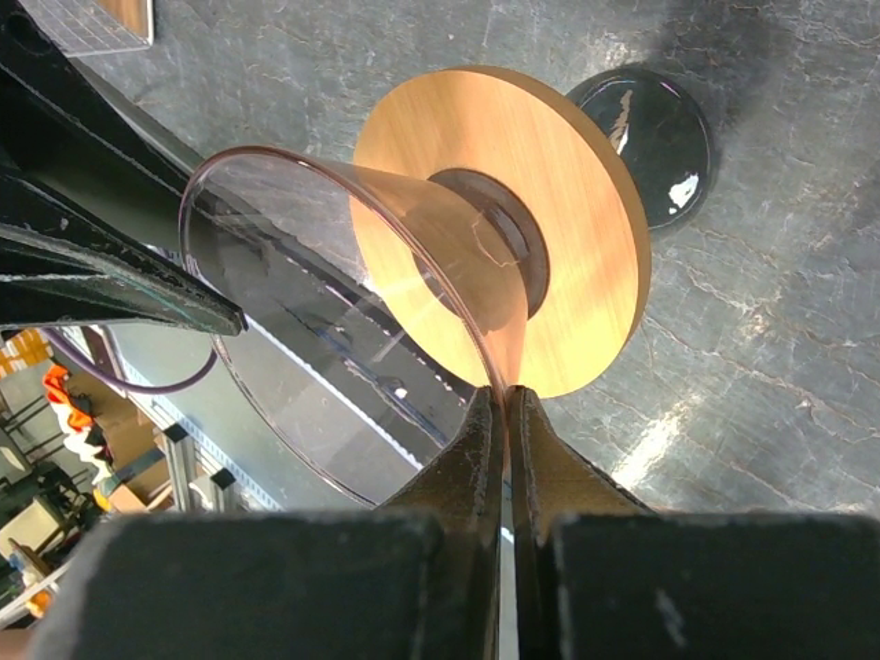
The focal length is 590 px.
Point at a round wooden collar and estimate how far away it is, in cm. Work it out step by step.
Position in the image: (472, 117)
Endpoints: (425, 75), (623, 344)
Apparent size = sqrt((623 - 425)^2 + (344 - 75)^2) = 334 px
Physical size: about 10.5 cm
Depth = focal length * physical size / apparent size = 590 * 10.5 / 334 = 18.5 cm
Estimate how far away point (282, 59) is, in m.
0.416
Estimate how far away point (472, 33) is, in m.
0.326
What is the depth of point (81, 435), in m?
2.759
